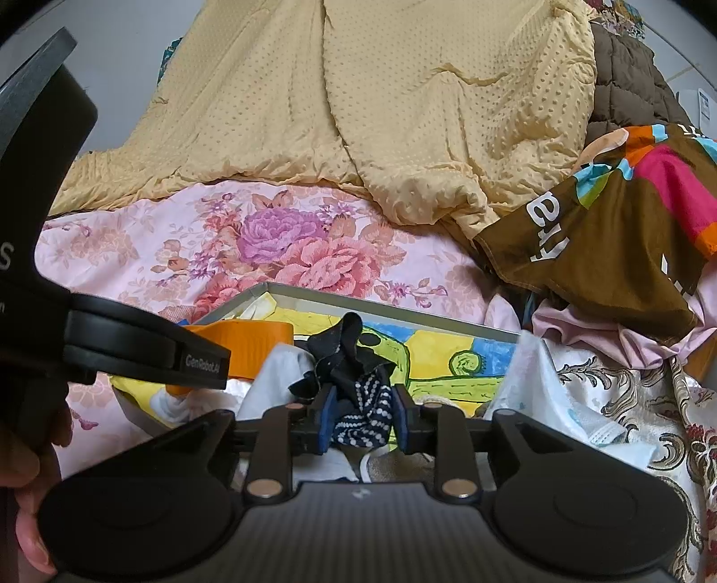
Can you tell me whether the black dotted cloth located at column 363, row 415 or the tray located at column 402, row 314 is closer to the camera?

The black dotted cloth.

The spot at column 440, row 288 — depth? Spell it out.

Four hundred sixty-three millimetres.

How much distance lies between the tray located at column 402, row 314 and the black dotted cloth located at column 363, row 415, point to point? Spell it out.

Two hundred sixty-seven millimetres.

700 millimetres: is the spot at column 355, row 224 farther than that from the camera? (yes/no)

No.

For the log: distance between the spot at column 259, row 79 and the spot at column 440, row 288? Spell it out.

Six hundred thirty-nine millimetres.

